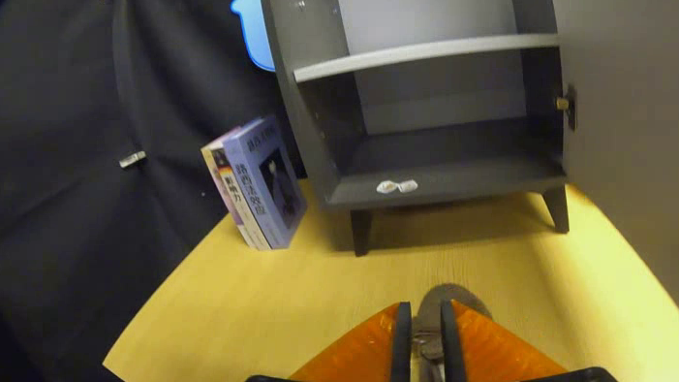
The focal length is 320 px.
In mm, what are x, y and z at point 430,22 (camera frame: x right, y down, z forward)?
(157, -374, 516)

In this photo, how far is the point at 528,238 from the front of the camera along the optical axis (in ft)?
1.267

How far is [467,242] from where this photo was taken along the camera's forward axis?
42.7 centimetres

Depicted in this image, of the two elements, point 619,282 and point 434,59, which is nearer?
point 619,282

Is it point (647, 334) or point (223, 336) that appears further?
point (223, 336)

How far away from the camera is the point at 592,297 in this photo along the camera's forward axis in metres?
0.257

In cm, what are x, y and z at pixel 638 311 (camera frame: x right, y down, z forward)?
(30.7, 16.6, 20.4)

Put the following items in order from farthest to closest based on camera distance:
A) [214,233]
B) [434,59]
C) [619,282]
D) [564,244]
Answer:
[214,233]
[434,59]
[564,244]
[619,282]

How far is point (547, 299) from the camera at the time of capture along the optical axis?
286mm

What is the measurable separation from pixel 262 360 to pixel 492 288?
1.011 feet

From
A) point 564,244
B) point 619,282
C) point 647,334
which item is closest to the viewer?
point 647,334

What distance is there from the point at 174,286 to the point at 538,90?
0.760 metres

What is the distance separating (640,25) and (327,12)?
49.3 cm

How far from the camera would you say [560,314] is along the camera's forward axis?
259 mm

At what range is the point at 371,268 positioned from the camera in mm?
448

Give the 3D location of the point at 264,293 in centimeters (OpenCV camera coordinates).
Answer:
(-12.3, 17.9, 46.4)

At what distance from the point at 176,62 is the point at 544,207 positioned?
967mm

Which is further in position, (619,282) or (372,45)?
(372,45)

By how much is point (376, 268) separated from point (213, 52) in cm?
73.2

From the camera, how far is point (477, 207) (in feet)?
1.622

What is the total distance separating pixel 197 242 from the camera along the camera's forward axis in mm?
984

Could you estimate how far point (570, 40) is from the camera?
22.4 centimetres

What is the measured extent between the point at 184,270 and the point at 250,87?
1.707ft
